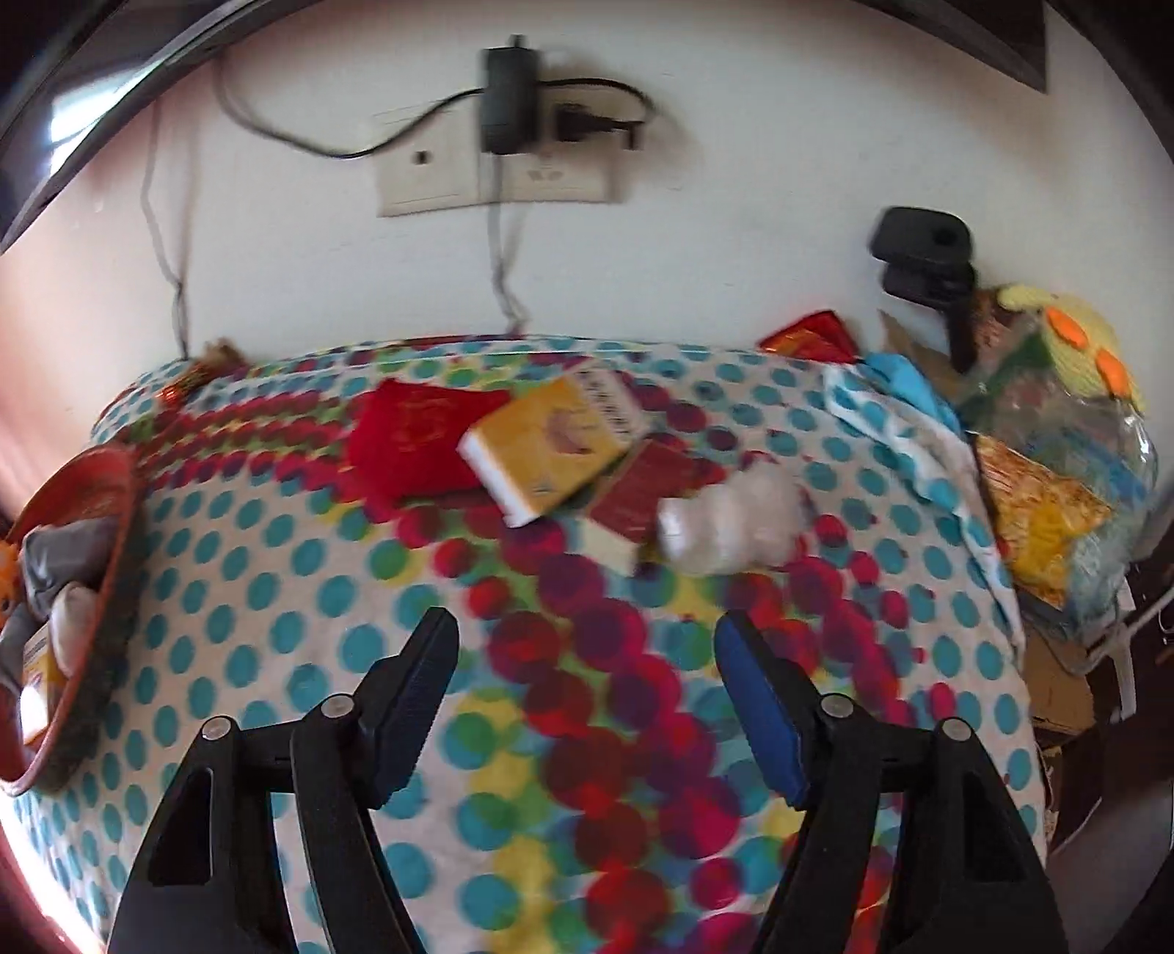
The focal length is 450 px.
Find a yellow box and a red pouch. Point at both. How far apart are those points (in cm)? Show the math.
Yellow box: at (551, 448), depth ≈ 21.3 cm
Red pouch: at (419, 434), depth ≈ 21.7 cm
Gap across the image ≈ 6.9 cm
Depth gap = 21.7 − 21.3 = 0.4 cm
Straight-line distance = √(gap across the image² + depth gap²) = √(6.9² + 0.4²) = 6.9 cm
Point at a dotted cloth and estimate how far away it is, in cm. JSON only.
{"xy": [367, 588], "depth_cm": 20.1}
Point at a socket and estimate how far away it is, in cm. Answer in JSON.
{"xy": [500, 177], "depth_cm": 24.5}
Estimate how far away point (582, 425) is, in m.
0.22
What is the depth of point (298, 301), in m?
0.31
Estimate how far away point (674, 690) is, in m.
0.17
